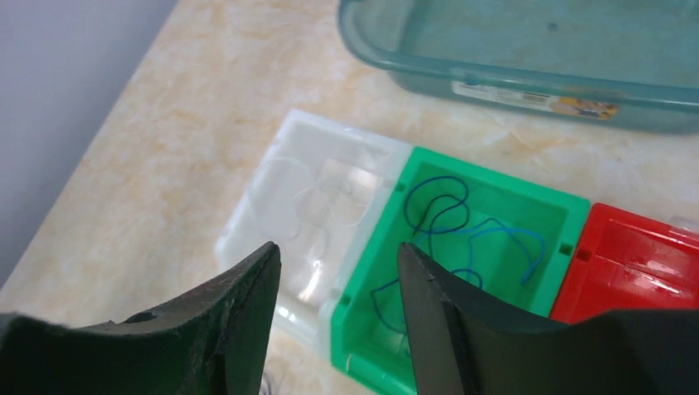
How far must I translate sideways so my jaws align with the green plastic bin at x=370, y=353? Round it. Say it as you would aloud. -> Right two centimetres.
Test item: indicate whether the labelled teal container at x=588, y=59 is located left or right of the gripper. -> Right.
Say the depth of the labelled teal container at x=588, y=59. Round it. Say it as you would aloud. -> Thirty-three centimetres.
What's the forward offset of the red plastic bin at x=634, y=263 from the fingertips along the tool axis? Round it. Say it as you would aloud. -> Five centimetres.
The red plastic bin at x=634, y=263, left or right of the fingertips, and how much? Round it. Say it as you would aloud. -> Right twenty-one centimetres.
